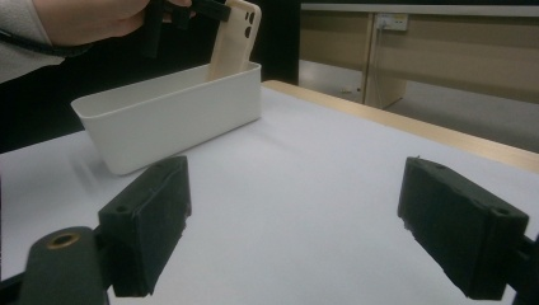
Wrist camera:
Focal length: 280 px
(1) If you guide a person sharing the camera's view toward the bin at [172, 111] by clock directions, with 12 straight ahead, is it closer to 9 o'clock or 3 o'clock?
Solution: 9 o'clock.
(2) Left or right: which direction should I push the bin at [172, 111] to widen its gap from the photo's centre line?
Solution: Left.
